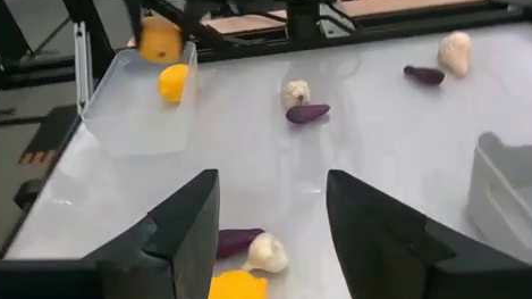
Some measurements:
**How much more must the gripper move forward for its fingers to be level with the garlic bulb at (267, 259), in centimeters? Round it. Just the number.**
16

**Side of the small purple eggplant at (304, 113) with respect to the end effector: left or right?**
right

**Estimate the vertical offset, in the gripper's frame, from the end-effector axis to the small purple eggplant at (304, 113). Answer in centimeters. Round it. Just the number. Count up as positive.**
-10

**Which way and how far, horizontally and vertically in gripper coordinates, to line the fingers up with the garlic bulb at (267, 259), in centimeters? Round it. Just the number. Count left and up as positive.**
-1, -17

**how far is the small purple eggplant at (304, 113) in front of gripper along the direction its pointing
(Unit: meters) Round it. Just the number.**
0.35

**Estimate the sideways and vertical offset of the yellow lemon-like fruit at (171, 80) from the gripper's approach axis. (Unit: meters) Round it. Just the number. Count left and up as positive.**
0.11, -0.07

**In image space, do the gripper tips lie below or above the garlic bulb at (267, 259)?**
Above.

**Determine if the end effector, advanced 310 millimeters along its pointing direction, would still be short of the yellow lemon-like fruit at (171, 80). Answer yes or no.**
Yes.

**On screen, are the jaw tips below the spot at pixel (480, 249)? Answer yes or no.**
No.

